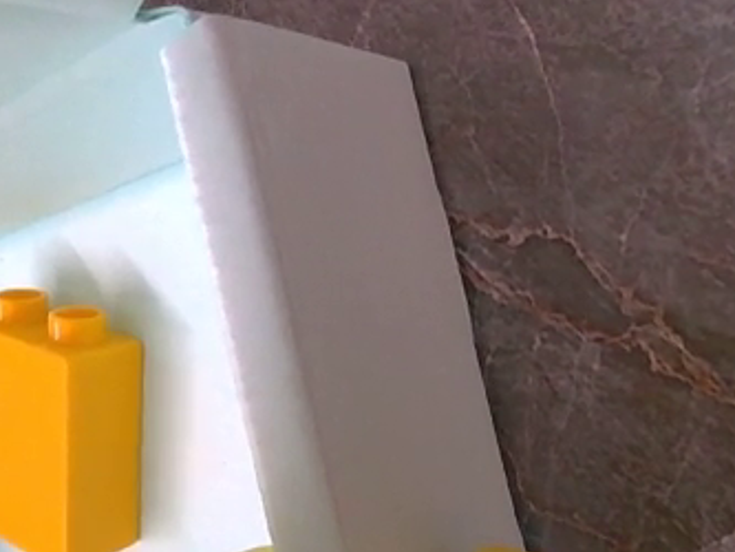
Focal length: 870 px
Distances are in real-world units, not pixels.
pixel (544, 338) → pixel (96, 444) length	7.7 cm.
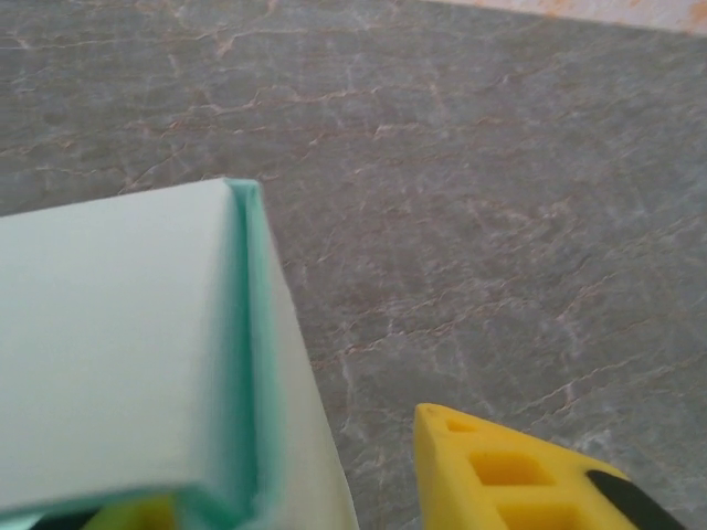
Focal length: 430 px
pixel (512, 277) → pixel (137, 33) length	32.9 cm.
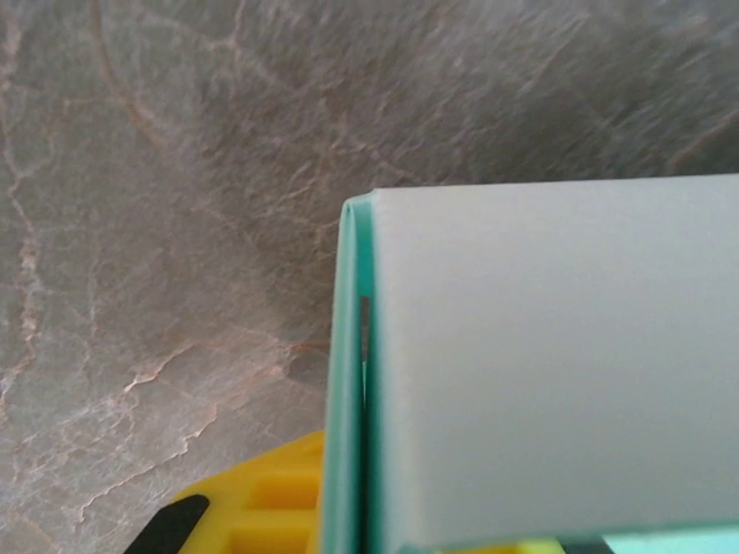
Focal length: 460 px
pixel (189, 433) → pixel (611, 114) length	11.8 cm.
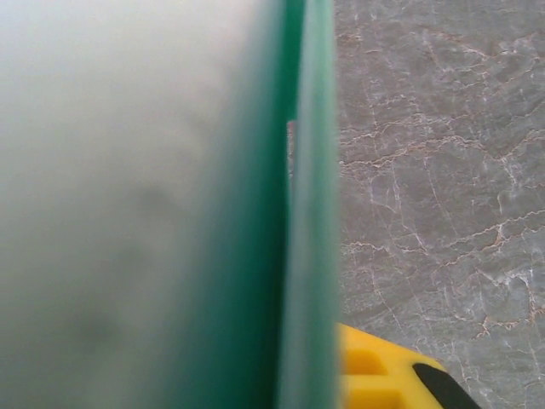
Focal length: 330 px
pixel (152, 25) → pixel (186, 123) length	6.0 cm.
